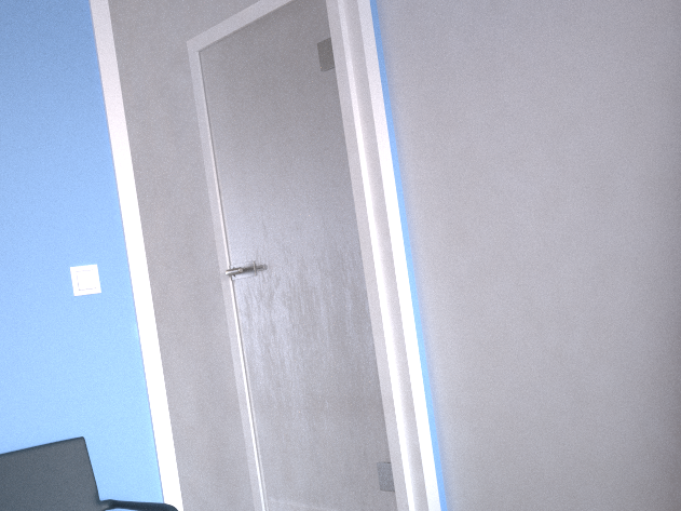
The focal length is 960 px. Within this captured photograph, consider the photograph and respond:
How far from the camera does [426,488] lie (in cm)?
325

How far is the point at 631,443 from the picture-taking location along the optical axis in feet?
8.84

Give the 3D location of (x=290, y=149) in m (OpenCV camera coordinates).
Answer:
(-0.19, -0.39, 3.61)

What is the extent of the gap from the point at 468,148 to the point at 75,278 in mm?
1301

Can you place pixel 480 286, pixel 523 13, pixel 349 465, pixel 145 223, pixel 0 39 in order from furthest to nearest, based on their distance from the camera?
1. pixel 145 223
2. pixel 349 465
3. pixel 480 286
4. pixel 523 13
5. pixel 0 39

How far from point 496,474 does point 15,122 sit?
1.83 m

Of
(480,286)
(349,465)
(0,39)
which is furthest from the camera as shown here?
(349,465)

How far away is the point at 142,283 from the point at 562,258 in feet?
3.99

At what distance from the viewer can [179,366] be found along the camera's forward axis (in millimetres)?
4751

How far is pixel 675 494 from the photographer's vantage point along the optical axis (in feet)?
8.53

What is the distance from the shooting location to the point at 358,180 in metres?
3.33

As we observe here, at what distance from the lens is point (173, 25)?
4.47 metres

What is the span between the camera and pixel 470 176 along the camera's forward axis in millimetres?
3092

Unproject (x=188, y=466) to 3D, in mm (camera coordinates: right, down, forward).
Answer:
(-776, 1074, 4785)

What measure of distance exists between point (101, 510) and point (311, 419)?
131 centimetres

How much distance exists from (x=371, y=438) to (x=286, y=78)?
1357mm

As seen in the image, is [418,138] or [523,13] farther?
[418,138]

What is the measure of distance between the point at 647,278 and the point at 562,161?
0.42 meters

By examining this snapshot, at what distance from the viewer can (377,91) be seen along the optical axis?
10.9 feet

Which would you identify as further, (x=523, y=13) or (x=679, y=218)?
(x=523, y=13)

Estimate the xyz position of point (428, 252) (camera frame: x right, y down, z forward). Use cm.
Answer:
(30, -1, 327)

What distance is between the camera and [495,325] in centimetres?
306

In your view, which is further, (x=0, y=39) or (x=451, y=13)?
(x=451, y=13)
